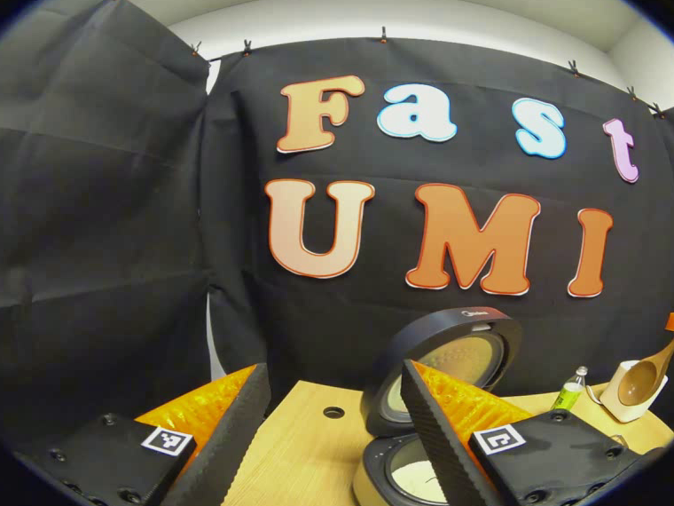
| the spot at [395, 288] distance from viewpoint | 76.7 cm |
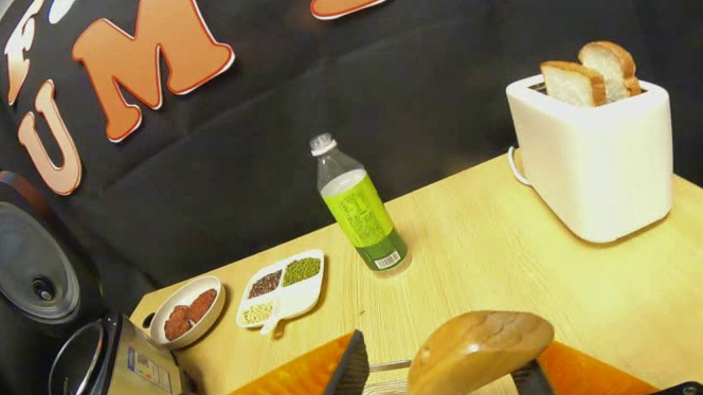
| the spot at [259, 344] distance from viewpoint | 41.7 cm |
